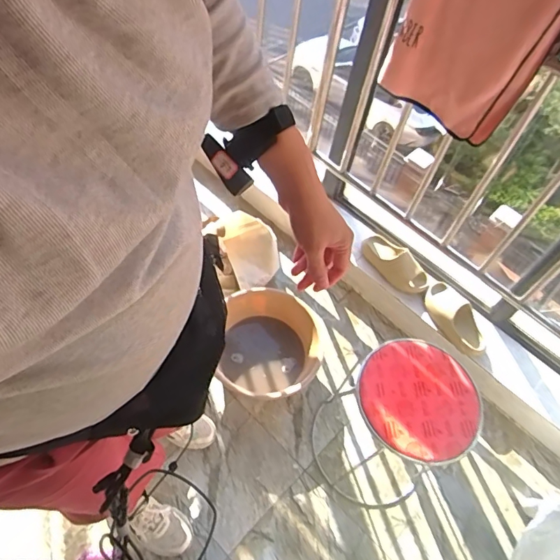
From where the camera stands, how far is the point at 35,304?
20.3cm

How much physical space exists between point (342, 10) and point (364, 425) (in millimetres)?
1170

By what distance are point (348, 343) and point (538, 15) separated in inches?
39.91

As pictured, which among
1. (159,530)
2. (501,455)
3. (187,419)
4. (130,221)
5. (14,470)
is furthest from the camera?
(501,455)

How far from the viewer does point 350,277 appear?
1.661 meters

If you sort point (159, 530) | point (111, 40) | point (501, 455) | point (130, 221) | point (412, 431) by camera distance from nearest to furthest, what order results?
point (111, 40) → point (130, 221) → point (412, 431) → point (159, 530) → point (501, 455)

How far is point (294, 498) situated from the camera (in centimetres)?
126.2

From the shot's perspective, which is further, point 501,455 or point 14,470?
point 501,455

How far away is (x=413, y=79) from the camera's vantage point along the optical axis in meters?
1.099

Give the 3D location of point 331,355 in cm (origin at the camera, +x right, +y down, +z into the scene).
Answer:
(17.0, 25.0, 151.9)

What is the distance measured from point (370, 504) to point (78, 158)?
4.254 ft

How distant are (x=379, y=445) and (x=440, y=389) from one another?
1.312 feet

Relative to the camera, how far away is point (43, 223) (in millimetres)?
185

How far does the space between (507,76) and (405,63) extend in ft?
0.742

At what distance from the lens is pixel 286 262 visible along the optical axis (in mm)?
1748

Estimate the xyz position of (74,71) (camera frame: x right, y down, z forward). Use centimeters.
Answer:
(-8.2, -8.3, 18.2)

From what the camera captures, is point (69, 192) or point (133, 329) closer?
point (69, 192)

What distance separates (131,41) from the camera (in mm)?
201

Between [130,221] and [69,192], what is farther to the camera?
[130,221]

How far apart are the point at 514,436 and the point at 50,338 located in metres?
1.472

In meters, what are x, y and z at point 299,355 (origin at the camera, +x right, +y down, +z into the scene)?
(0.065, 0.247, 1.512)

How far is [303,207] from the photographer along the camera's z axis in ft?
1.585

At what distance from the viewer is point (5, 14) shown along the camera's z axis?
161mm
